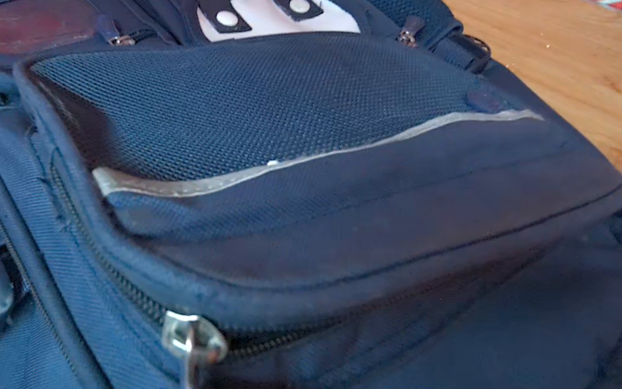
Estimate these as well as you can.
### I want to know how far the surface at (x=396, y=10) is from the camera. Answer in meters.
0.326 m

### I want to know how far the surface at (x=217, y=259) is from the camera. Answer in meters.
0.098 m

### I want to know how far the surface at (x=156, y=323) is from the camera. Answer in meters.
0.094 m

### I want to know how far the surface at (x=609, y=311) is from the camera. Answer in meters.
0.214 m

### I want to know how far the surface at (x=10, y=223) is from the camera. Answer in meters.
0.137 m

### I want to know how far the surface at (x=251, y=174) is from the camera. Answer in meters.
0.134 m

